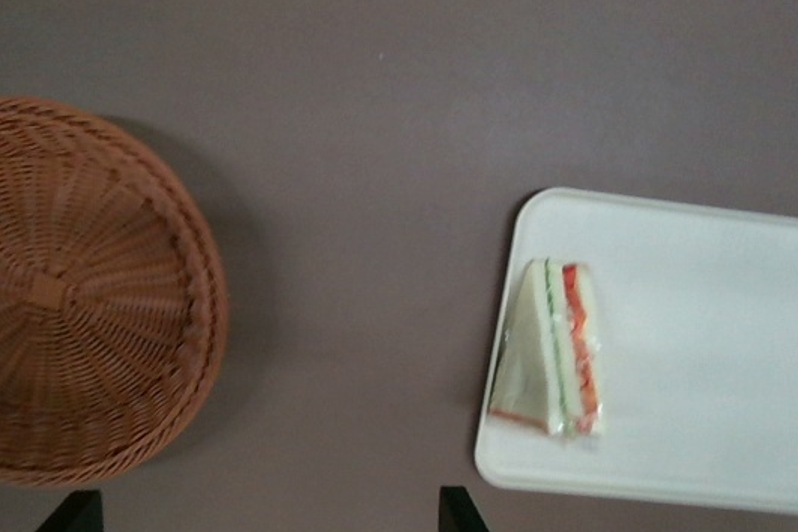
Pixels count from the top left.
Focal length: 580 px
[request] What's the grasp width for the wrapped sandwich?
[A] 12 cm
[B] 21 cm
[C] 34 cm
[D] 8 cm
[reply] D
